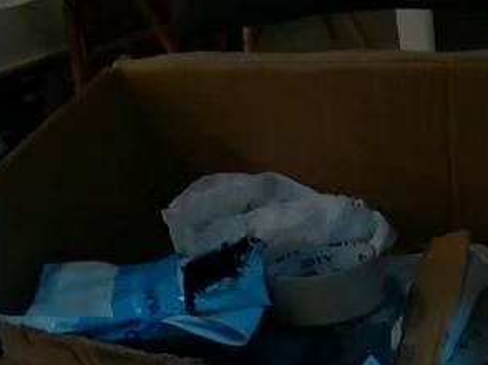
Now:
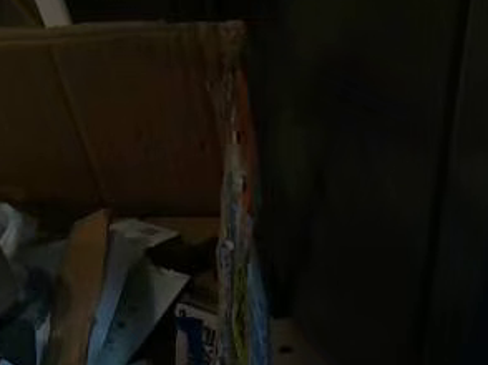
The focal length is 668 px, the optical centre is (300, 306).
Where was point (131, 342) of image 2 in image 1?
[471, 364]
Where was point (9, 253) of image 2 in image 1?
[376, 257]
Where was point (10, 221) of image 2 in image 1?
[379, 228]
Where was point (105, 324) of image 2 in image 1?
[453, 341]
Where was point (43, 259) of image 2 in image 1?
[398, 269]
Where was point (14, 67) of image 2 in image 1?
[409, 87]
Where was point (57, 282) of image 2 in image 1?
[410, 293]
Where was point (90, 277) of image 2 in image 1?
[446, 294]
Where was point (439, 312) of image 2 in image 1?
out of view
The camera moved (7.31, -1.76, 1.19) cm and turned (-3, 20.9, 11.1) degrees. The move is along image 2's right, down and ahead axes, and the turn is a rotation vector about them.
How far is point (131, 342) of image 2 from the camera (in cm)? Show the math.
In image 1: (471, 364)
Lens distortion: small
With the camera's turn undone = (471, 364) rotated by (3, -20.9, -11.1) degrees = (229, 318)
Parallax in x = 229 - 131 = 98 px
Pixels from centre = 229 - 300 = -71 px
Depth = (focal length * move right - pixels from centre * move ahead) / parallax = (668 * 7.31 - (-71) * 1.19) / 98 = (4883.08 - (-84.49)) / 98 = 4967.57 / 98 = 50.7 cm
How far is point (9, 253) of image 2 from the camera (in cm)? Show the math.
In image 1: (376, 257)
Lens distortion: small
With the camera's turn undone = (376, 257) rotated by (3, -20.9, -11.1) degrees = (115, 230)
Parallax in x = 115 - 9 = 106 px
Pixels from centre = 115 - 300 = -185 px
Depth = (focal length * move right - pixels from centre * move ahead) / parallax = (668 * 7.31 - (-185) * 1.19) / 106 = (4883.08 - (-220.15)) / 106 = 5103.23 / 106 = 48.1 cm
